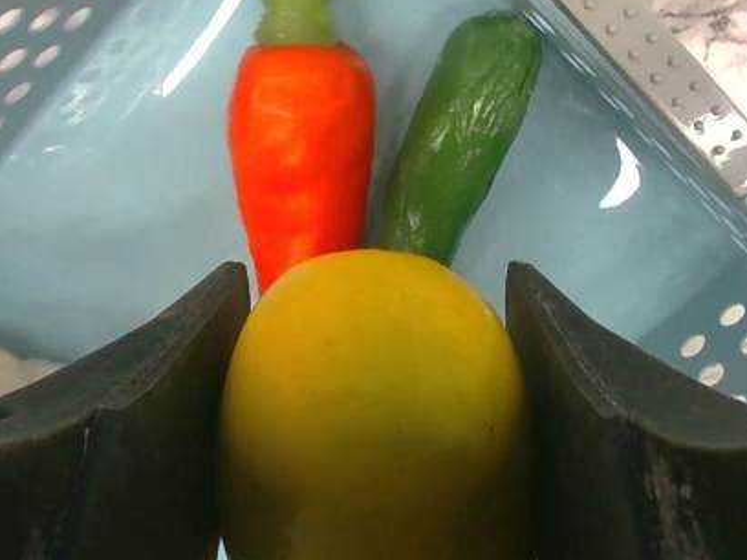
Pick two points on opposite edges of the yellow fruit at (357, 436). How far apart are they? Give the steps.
Real size ~ 4.4 cm
Edges: (220, 436), (528, 436)
Apparent size = 528 - 220 = 308 px
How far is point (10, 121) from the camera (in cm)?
21.7
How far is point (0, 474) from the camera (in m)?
0.06
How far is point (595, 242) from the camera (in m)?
0.23
